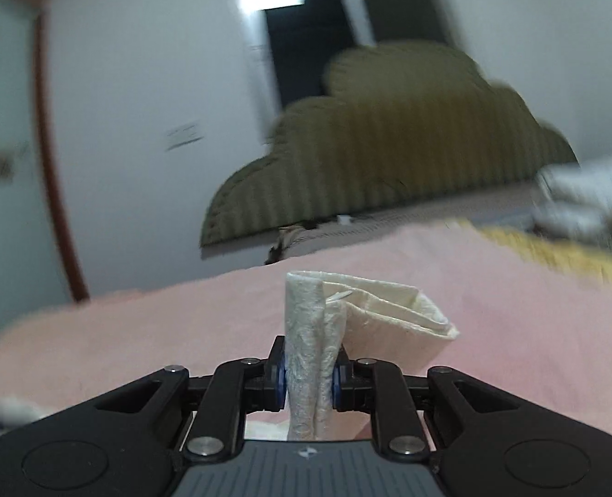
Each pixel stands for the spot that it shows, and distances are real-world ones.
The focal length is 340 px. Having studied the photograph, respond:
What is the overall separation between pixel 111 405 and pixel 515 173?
180.8 centimetres

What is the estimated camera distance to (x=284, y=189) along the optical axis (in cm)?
146.4

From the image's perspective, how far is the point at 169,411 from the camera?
0.068 metres

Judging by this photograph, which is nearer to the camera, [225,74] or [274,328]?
[274,328]

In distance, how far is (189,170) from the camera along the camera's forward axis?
1.479m

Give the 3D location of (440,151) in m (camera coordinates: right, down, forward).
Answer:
(0.612, -0.451, 1.438)

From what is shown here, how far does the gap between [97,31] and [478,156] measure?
207.7 centimetres

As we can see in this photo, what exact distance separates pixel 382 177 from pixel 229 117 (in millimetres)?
738

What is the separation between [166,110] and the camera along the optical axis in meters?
1.430

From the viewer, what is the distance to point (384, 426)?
0.061 m

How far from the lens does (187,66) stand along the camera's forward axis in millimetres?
1398

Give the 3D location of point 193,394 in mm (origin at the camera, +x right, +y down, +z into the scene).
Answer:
(-31, 39, 83)

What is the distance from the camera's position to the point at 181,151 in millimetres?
1465

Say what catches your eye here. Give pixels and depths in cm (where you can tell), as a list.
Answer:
- green headboard (403, 140): 143.2 cm
- pants (311, 324)
- pink bedspread (541, 346): 26.5 cm

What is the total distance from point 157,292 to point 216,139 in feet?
3.038

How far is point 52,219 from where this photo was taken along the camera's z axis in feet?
4.677

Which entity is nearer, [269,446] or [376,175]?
[269,446]

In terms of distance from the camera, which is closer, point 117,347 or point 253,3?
point 117,347
